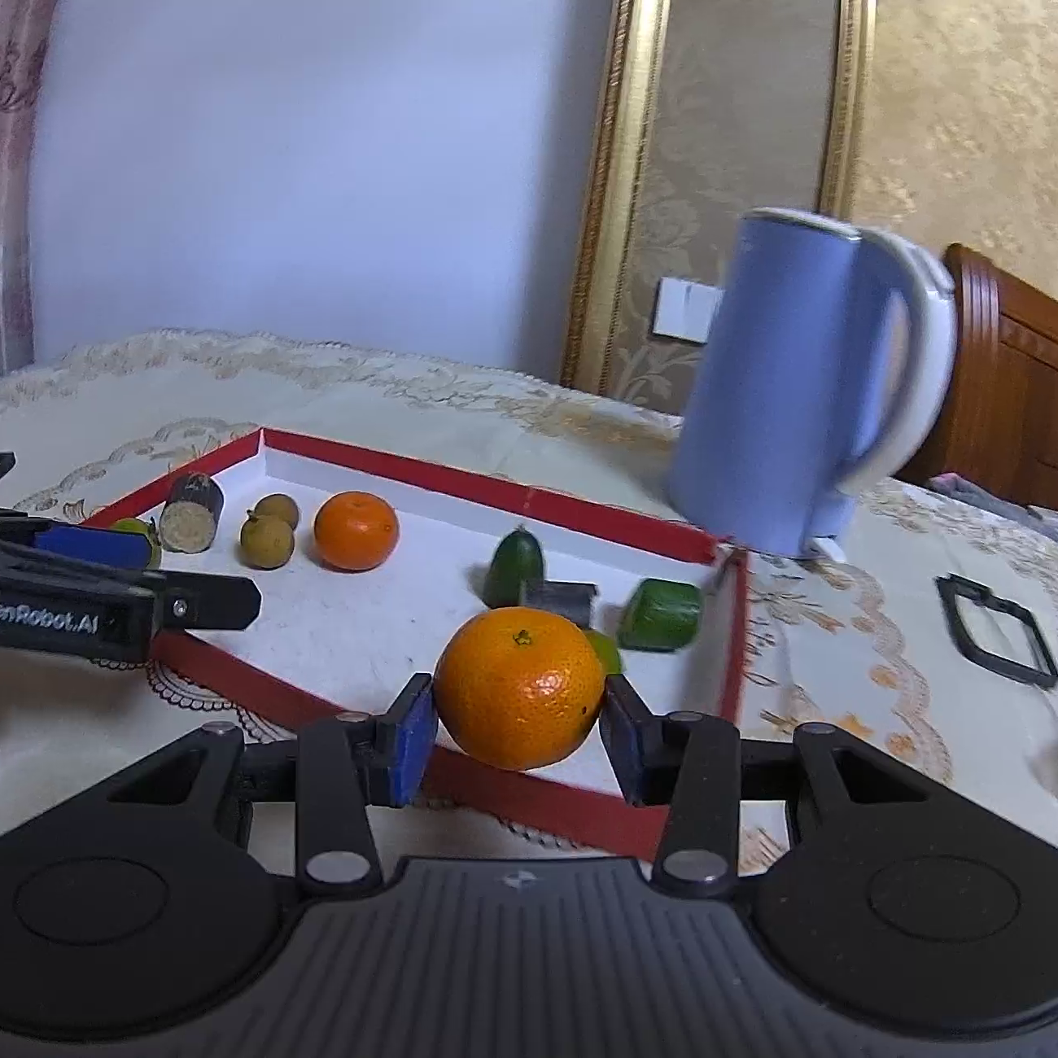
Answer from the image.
Cropping away the half of the image with the blue kettle, which half would be kept, right or left?
Left
When carrying the blue kettle past obstacles, does the arm need more clearance than with the green cut fruit at (662, 615)?
Yes
With the gripper at the image centre, which of its sides is less likely to bump the blue kettle, right or left?
Left
Is it false that the blue kettle is smaller than the green cut fruit at (662, 615) in real life?
Yes
If depth is the z coordinate along the optical axis, pointing away from the lens, is the depth of the orange at (518, 677) higher than that of the blue kettle?
No
